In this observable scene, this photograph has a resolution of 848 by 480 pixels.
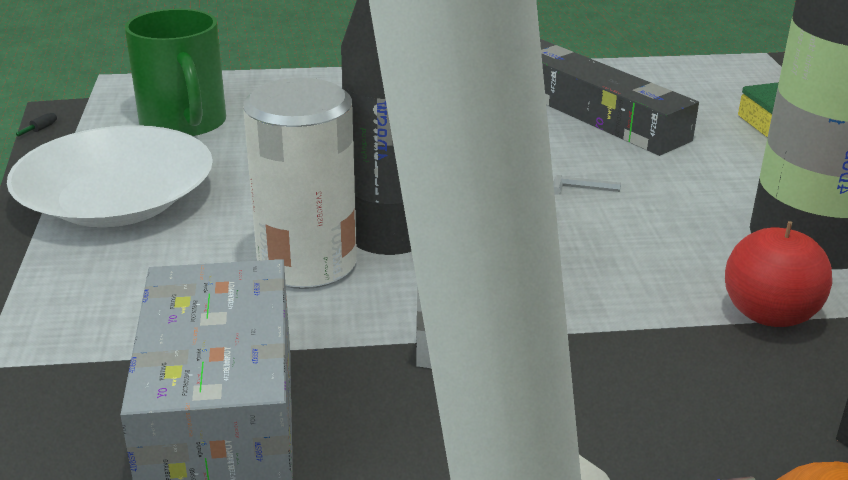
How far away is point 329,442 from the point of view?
1.784ft

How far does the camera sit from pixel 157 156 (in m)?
0.80

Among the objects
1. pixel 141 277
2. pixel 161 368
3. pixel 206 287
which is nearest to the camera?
pixel 161 368

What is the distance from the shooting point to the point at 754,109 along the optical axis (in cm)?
87.1

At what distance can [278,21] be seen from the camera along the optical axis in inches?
112.09

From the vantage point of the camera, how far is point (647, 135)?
83.3 cm

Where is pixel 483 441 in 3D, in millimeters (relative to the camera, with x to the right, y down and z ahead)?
(17, 56, 287)

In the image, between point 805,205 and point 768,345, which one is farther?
point 805,205

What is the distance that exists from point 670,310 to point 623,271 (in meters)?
0.05

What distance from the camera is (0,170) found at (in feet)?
6.84

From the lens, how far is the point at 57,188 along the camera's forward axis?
2.506 feet

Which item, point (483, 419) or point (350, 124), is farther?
point (350, 124)

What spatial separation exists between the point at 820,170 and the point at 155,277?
41.7 cm

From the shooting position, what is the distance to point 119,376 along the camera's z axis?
1.930 ft

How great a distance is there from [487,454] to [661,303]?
390 millimetres

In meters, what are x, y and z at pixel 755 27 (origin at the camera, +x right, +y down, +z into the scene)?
(0.916, -0.587, 2.843)
